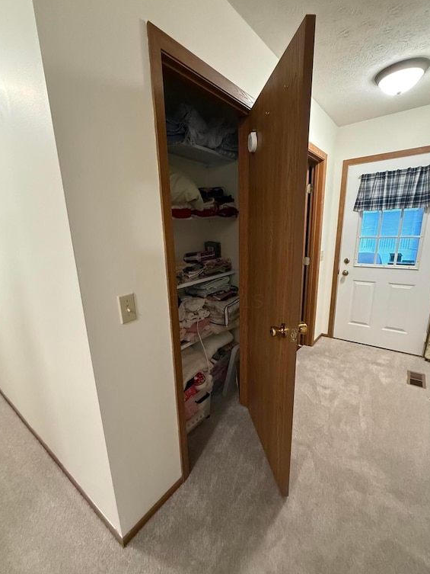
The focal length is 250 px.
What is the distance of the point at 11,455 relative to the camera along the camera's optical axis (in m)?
1.50

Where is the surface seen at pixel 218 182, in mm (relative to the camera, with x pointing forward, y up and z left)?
(2098, 835, -25)

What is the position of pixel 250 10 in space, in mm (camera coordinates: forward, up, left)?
(1296, 1323, -169)

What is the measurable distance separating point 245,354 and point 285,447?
76cm

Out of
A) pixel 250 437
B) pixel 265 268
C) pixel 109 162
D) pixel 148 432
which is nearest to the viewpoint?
pixel 109 162

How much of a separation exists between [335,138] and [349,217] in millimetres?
826

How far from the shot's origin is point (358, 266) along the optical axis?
110 inches

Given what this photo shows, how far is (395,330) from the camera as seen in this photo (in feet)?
8.74

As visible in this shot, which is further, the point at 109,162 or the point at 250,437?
the point at 250,437

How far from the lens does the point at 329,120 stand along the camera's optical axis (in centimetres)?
253

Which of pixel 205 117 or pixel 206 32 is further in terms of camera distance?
pixel 205 117

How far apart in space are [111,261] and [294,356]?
0.82 m

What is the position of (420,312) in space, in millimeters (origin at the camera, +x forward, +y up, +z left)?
(2512, -268, -2074)

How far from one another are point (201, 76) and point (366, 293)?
2.60m

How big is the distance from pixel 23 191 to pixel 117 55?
55cm

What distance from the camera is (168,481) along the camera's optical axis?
48.5 inches

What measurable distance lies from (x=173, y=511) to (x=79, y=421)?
0.66m

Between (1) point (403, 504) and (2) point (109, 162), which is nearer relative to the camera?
(2) point (109, 162)

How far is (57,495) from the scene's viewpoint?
4.12ft

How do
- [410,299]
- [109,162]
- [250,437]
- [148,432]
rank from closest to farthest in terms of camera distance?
1. [109,162]
2. [148,432]
3. [250,437]
4. [410,299]

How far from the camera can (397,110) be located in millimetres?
2391

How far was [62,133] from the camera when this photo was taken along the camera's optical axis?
0.73m

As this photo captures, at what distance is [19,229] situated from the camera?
3.35 ft
